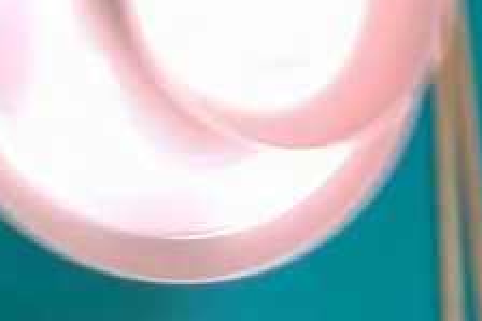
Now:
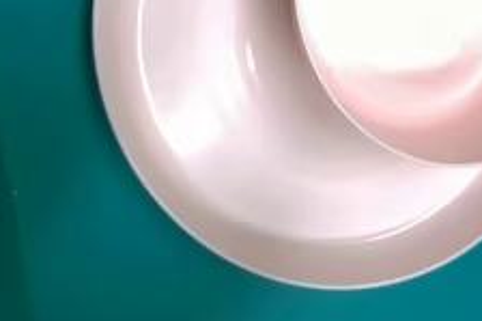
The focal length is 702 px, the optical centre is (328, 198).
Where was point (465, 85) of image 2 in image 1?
[319, 70]
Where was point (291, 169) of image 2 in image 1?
[144, 165]
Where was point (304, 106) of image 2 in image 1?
[153, 100]
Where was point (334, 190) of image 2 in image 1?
[191, 184]
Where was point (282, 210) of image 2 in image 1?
[138, 207]
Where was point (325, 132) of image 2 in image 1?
[178, 125]
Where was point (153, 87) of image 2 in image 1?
out of view
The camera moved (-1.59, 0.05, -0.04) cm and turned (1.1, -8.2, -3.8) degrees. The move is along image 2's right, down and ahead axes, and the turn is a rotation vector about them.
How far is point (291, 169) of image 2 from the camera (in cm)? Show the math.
Match in image 1: (144, 165)
Lens distortion: small
Without the rotation = (144, 165) rotated by (-1.1, 8.2, 3.8) degrees = (250, 171)
Parallax in x = 250 − 291 = -41 px
Pixels from centre = 250 − 328 = -78 px
Depth = (focal length × move right − pixels from centre × move ahead) ÷ parallax = (702 × (-1.59) − (-78) × (-0.04)) ÷ (-41) = (-1116.18 − 3.12) ÷ (-41) = -1119.3 ÷ (-41) = 27.3 cm
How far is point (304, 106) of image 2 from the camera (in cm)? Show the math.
Match in image 1: (153, 100)
Lens distortion: small
Without the rotation = (153, 100) rotated by (-1.1, 8.2, 3.8) degrees = (263, 108)
Parallax in x = 263 − 304 = -41 px
Pixels from centre = 263 − 328 = -65 px
Depth = (focal length × move right − pixels from centre × move ahead) ÷ parallax = (702 × (-1.59) − (-65) × (-0.04)) ÷ (-41) = (-1116.18 − 2.6) ÷ (-41) = -1118.78 ÷ (-41) = 27.3 cm
